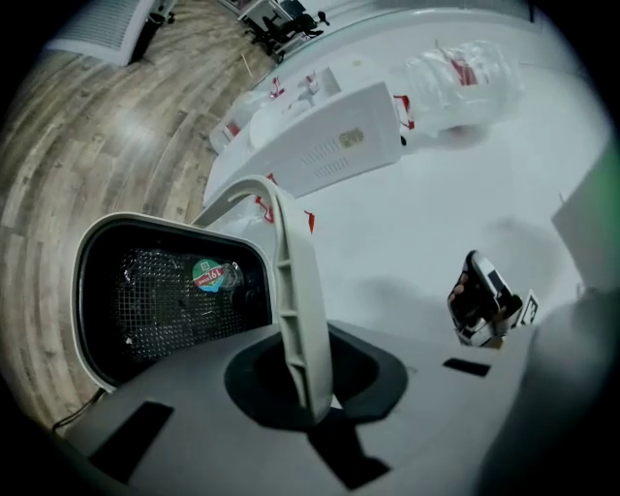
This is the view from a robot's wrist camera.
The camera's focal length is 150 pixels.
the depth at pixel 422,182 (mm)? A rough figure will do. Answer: 366
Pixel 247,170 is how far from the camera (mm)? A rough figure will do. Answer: 439
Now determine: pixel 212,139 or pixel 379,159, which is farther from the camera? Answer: pixel 212,139
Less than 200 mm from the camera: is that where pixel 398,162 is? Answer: No
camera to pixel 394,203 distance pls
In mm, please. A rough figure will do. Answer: 412
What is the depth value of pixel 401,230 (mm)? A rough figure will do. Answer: 392
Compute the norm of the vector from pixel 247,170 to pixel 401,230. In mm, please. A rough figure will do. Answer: 528
